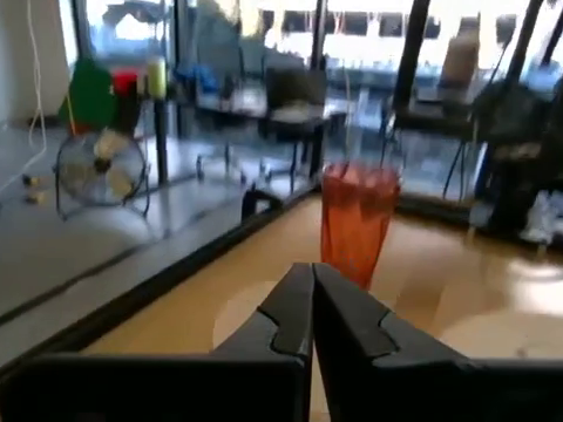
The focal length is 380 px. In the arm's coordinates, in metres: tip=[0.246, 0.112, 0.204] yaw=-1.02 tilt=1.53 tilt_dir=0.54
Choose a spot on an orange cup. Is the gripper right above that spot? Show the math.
Orange cup: pixel (359, 223)
Going straight down, the gripper lands: below the image
Offset right in the image ≈ 0.101 m
Offset up in the image ≈ 0.298 m
Image right, in the arm's axes = (cos(yaw), sin(yaw)) = (cos(-1.02), sin(-1.02)) = (0.523, -0.852)
Image up, in the arm's axes = (-sin(yaw), cos(yaw)) = (0.852, 0.523)
Move = offset right * image right + offset up * image up = 0.101 * (0.523, -0.852) + 0.298 * (0.852, 0.523) = (0.307, 0.070) m
New position = tip + move = (0.246, 0.112) + (0.307, 0.070) = (0.553, 0.182) m
Length of the move = sqrt(0.307^2 + 0.070^2) = 0.315 m
Lined up (within 0.02 m)? 0.315 >= 0.02, so no
